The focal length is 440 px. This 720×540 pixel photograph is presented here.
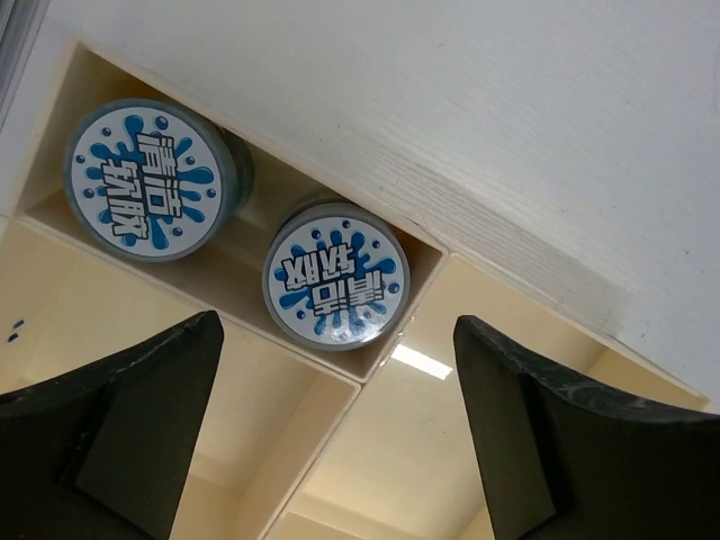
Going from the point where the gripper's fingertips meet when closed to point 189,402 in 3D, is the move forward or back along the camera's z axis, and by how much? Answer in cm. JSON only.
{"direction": "back", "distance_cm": 2.4}

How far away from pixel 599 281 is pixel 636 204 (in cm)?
5.2

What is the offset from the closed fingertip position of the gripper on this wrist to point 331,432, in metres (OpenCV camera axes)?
(-0.005, 0.060, 0.065)

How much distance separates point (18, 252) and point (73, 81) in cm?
7.7

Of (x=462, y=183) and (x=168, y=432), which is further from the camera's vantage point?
(x=462, y=183)

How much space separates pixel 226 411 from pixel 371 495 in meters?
0.123

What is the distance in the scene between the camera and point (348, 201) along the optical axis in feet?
0.621

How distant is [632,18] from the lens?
237 mm

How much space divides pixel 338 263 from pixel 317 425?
0.093 m

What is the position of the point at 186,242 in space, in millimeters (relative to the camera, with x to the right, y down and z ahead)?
(-68, -13, 181)

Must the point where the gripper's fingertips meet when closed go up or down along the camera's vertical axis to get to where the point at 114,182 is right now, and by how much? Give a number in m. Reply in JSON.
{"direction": "up", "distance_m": 0.053}

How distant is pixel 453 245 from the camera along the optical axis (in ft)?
0.876

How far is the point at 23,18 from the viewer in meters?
0.221

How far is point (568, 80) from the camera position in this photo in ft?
0.802

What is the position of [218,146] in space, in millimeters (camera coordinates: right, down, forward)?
(-52, -50, 173)

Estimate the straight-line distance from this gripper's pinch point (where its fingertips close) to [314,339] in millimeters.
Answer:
52

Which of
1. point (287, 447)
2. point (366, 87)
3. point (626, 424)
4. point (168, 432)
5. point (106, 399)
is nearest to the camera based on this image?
point (626, 424)

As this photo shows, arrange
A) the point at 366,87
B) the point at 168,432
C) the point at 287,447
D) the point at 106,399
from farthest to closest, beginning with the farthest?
1. the point at 287,447
2. the point at 366,87
3. the point at 168,432
4. the point at 106,399

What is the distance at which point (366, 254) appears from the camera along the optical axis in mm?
188

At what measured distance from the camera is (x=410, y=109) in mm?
243

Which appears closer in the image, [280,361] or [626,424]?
[626,424]

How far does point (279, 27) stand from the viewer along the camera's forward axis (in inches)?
8.89

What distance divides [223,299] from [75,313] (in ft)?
0.392

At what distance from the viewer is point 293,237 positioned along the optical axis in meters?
0.184

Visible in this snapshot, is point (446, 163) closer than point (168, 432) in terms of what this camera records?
No

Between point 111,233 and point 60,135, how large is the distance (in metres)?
0.042

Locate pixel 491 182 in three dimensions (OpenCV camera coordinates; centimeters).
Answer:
(8.2, -5.4, 25.8)
